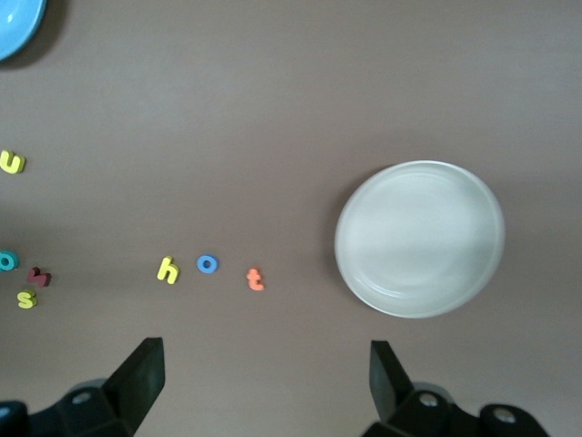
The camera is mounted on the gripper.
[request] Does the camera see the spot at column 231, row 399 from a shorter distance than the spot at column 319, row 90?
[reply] No
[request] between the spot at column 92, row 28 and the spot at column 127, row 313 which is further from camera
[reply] The spot at column 127, row 313
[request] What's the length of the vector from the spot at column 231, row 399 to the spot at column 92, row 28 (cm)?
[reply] 51.4 cm
